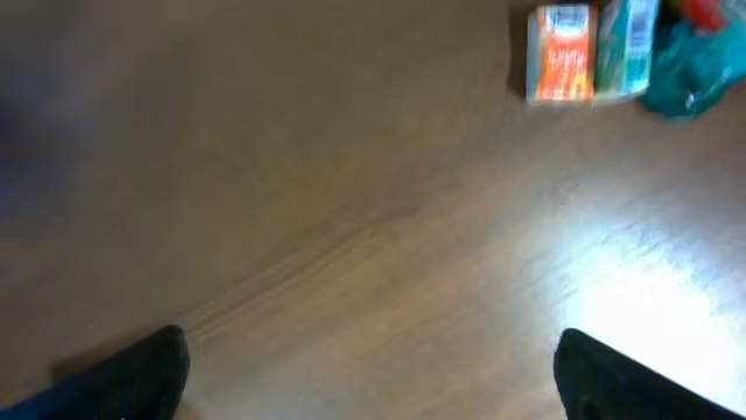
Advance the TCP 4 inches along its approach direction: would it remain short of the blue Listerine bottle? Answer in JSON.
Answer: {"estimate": true}
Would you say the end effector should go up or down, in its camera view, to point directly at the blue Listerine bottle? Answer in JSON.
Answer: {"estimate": "up"}
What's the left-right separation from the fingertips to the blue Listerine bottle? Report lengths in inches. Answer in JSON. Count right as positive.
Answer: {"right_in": 10.8}
